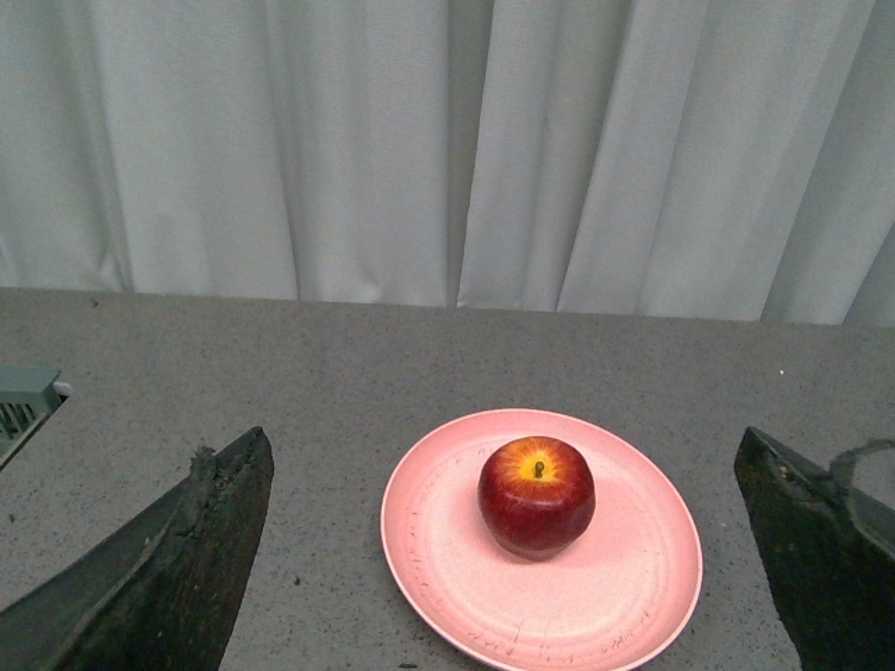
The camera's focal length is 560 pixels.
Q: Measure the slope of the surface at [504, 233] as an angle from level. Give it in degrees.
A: Roughly 85°
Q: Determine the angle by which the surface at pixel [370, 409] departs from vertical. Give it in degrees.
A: Roughly 90°
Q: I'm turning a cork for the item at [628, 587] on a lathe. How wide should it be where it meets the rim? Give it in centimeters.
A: Roughly 20.8 centimetres
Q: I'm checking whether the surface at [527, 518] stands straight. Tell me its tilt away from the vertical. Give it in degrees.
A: Roughly 23°
